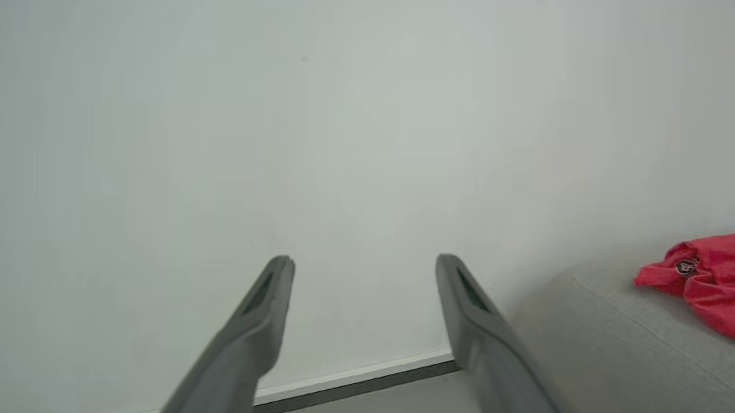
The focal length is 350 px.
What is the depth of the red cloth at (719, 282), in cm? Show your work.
Physical size ≈ 12.2 cm
Opposite edges: (715, 236), (724, 334)
Size in the image = √((724 − 715)² + (334 − 236)²) = 98 px
Distance = focal length × physical size ÷ size in the image = 350 × 12.2 ÷ 98 = 43.6 cm
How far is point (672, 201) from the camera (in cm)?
77.3
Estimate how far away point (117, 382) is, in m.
0.53
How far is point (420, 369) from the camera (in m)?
0.75
